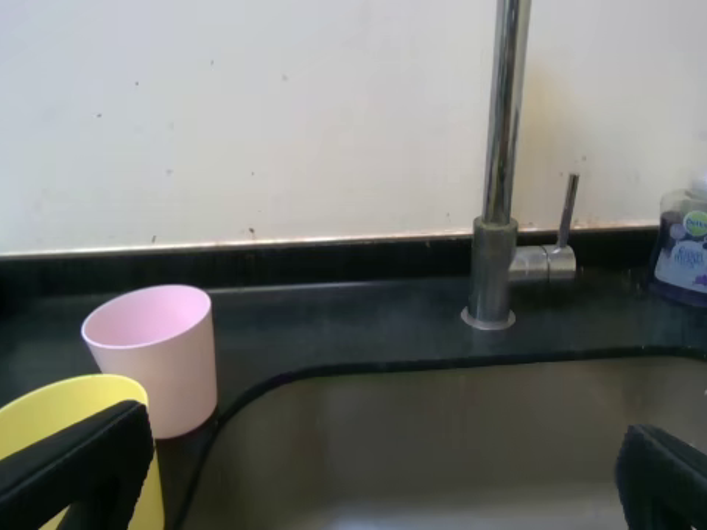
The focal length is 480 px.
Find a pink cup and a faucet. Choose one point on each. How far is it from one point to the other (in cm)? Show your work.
Pink cup: at (148, 330), depth ≈ 33.3 cm
Faucet: at (505, 264), depth ≈ 40.0 cm
Difference across the image ≈ 26.9 cm
Depth difference = 40.0 − 33.3 = 6.7 cm
Distance = √(difference across the image² + depth difference²) = √(26.9² + 6.7²) = 27.7 cm
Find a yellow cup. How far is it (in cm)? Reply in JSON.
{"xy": [56, 405], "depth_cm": 24.7}
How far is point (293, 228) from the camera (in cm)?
49.0
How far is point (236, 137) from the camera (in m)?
0.451
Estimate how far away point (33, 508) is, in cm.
6.5
